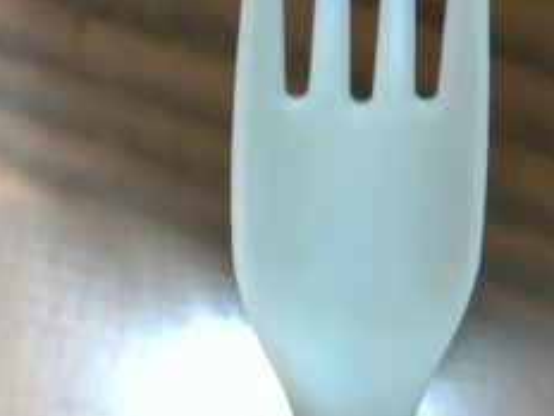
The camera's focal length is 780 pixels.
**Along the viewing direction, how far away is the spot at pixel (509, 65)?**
Looks like 9.5 centimeters.

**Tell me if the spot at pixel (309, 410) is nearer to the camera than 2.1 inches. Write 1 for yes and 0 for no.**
0

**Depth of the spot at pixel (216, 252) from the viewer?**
Looks like 10.9 centimeters.

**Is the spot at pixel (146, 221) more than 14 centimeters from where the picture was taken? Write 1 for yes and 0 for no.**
0

